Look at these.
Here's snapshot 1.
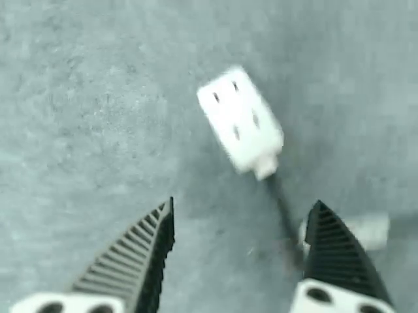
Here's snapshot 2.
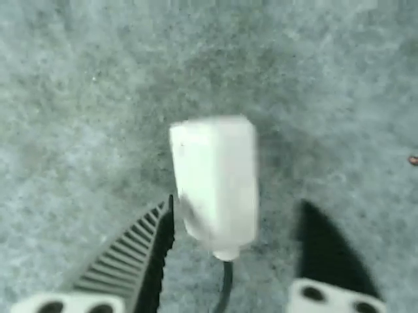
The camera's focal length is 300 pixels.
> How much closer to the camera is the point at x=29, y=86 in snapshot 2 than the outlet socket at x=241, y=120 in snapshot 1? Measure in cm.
3.2 cm
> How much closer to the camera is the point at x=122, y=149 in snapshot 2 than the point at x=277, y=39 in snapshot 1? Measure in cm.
5.9 cm
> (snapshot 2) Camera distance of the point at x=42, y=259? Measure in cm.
12.5 cm
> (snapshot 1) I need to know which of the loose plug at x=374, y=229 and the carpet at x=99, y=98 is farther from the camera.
the carpet
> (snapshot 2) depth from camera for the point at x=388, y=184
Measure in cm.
12.2 cm
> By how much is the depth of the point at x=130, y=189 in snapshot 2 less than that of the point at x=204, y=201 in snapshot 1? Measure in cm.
4.5 cm
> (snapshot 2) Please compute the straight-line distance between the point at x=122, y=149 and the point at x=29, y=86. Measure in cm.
4.0 cm
